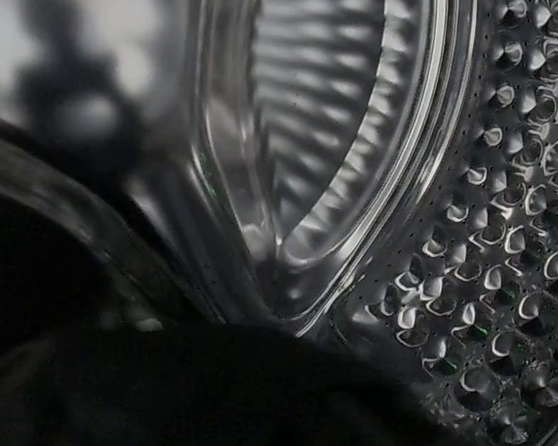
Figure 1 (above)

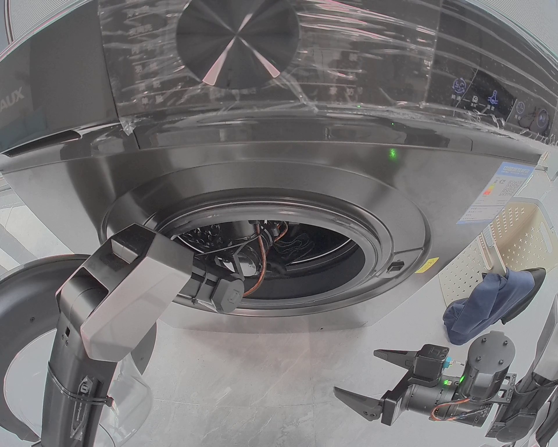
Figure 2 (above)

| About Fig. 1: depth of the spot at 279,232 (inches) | 9.2 |
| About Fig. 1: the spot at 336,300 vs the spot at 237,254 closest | spot at 237,254 |
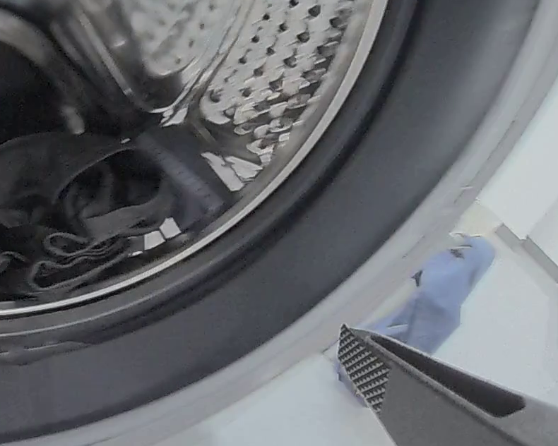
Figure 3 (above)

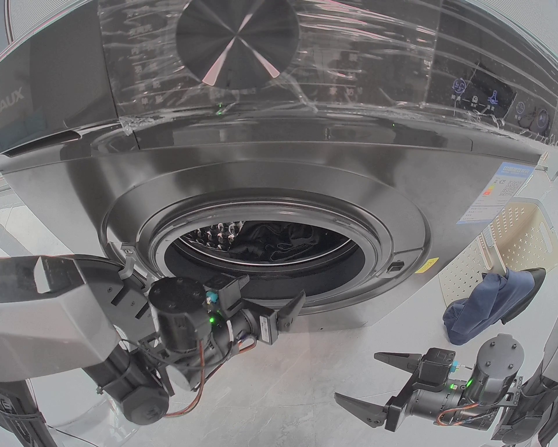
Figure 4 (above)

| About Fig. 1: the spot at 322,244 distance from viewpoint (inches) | 10.6 |
